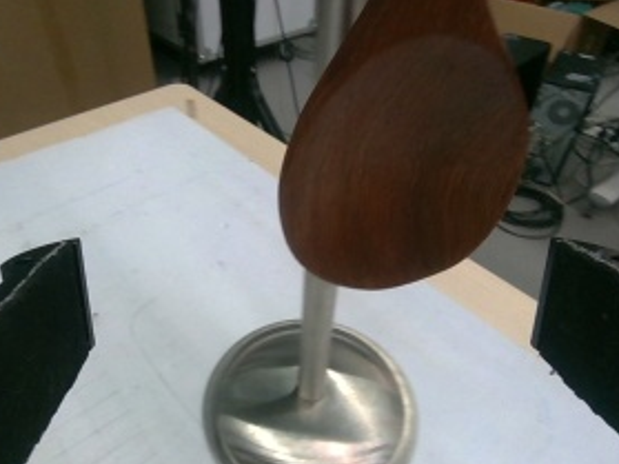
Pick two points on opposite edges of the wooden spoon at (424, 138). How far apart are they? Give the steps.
Real size ~ 6.6 cm
Edge pixels: (318, 85), (515, 183)
Size in pixels = sqrt((515 - 318)**2 + (183 - 85)**2) = 220 px
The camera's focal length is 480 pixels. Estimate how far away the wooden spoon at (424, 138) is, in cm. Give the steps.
Distance from the camera = focal length * real size / size in pixels = 480 * 6.6 / 220 = 14.4 cm
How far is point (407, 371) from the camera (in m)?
0.358
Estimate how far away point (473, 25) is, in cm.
11.8
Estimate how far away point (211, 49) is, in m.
2.004
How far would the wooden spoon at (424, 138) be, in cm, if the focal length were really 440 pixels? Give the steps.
Distance from the camera = focal length * real size / size in pixels = 440 * 6.6 / 220 = 13.2 cm
